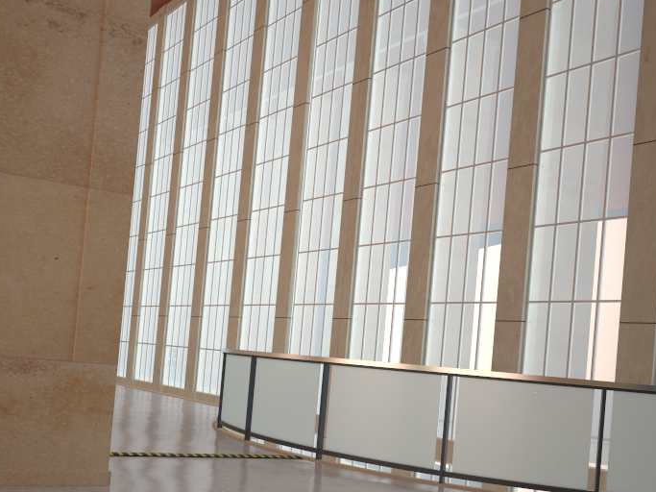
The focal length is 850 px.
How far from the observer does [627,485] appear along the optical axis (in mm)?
12006

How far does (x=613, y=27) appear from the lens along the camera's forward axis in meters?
18.5

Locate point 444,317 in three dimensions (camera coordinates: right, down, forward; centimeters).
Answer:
(288, 179, 2131)

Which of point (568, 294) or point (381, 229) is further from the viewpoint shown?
point (381, 229)

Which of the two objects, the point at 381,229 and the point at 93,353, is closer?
the point at 93,353

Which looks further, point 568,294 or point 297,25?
point 297,25

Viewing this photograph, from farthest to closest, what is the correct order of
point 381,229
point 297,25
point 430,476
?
point 297,25
point 381,229
point 430,476

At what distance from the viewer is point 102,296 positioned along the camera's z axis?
9.99 m

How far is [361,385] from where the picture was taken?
13.8 metres

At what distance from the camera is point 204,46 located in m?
36.1

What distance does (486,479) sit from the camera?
12402 mm

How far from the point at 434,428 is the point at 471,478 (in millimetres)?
919

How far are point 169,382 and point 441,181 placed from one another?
1716cm

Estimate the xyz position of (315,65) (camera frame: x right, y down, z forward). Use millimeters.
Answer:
(-434, -5787, 28286)

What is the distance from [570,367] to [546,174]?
4.34m

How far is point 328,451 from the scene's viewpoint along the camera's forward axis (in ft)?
46.0

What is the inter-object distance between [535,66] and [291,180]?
1031 centimetres

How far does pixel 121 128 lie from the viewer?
10.3 m

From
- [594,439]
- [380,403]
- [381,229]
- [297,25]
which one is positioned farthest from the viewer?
[297,25]

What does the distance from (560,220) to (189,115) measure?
21226mm

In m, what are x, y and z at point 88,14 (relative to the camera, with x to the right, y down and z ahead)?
(-2.83, -2.72, 10.18)

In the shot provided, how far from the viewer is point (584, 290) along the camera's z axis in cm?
1797

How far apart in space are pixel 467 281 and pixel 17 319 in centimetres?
1336
